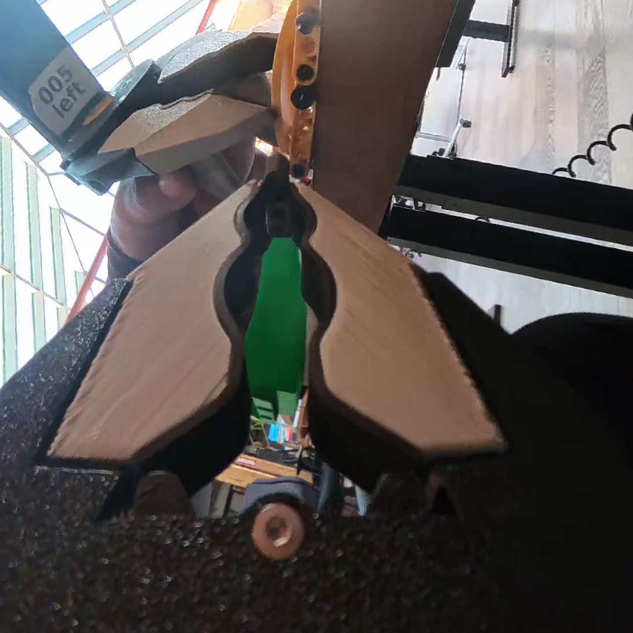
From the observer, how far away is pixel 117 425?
6.9 centimetres

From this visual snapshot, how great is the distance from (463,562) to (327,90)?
0.395ft

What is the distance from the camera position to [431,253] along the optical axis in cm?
98.5

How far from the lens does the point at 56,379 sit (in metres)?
0.074

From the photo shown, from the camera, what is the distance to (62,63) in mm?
220

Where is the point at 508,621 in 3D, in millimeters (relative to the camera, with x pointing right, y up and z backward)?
(18, -28, -53)

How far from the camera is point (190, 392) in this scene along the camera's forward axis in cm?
7.4

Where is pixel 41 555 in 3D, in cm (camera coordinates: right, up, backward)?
(-3.0, -2.5, -5.4)

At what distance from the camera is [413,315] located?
89 millimetres

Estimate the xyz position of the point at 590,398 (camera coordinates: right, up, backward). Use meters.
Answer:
(0.139, -0.037, -0.263)

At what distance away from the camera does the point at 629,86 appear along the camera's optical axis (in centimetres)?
123.3

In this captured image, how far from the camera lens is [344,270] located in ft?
0.323

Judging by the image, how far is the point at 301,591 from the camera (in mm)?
53
